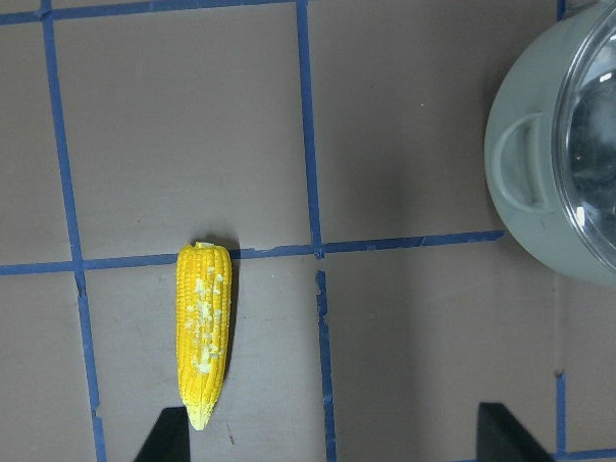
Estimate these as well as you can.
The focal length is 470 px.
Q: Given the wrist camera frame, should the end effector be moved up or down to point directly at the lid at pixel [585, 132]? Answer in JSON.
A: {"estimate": "up"}
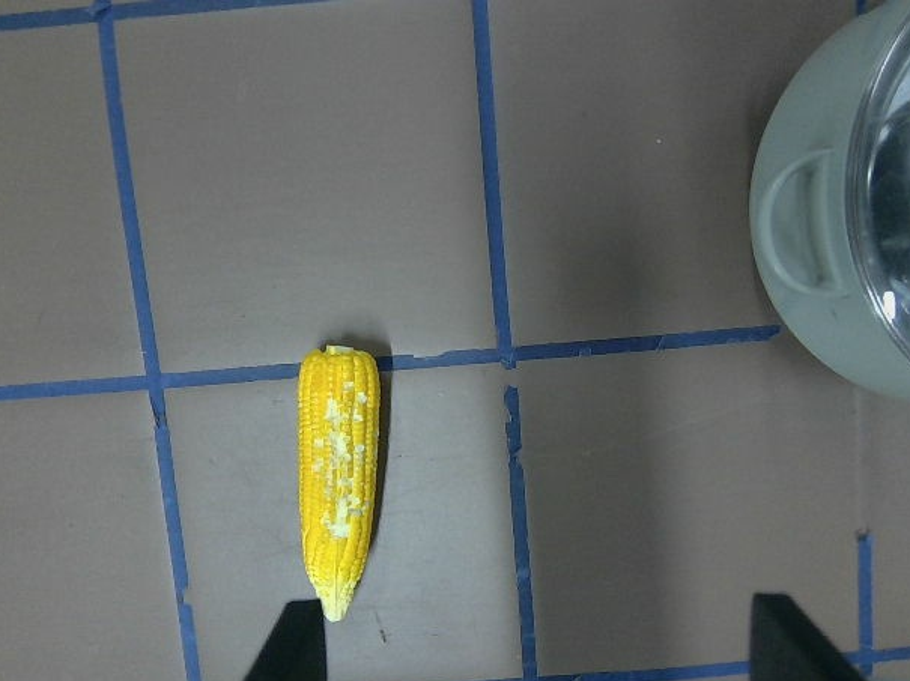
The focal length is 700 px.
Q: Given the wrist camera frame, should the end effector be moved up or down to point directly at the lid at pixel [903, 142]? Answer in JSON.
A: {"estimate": "up"}
